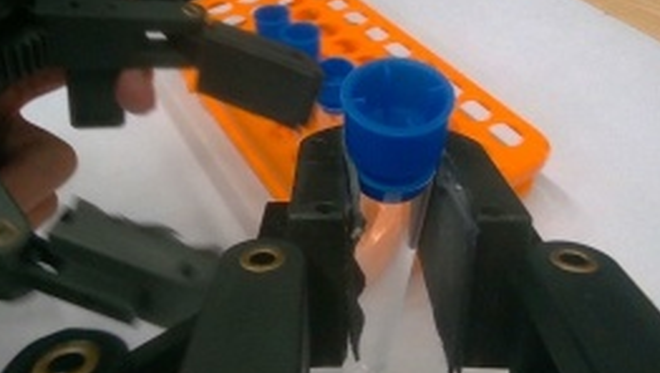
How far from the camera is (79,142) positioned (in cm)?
35.7

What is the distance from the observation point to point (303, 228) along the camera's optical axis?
0.071 meters

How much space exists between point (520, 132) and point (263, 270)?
9.43 inches

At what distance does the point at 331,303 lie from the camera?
0.076 meters

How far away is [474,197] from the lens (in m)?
0.075

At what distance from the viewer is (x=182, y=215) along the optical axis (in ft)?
1.029

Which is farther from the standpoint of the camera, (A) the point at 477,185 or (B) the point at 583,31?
(B) the point at 583,31

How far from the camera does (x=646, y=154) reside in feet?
1.074

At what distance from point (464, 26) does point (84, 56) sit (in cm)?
33.1

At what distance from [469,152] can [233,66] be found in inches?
3.95

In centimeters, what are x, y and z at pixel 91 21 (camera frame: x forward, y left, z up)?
(15.5, 6.9, 4.8)

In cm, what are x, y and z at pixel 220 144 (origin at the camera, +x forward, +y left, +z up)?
(34.9, 7.0, 2.7)

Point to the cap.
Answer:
[399, 114]

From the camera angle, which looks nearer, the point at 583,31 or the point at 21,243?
the point at 21,243

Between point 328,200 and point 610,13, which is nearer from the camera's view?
point 328,200

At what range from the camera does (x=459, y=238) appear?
76 millimetres

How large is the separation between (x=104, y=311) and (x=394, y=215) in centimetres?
7.8

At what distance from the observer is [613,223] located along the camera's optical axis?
297mm
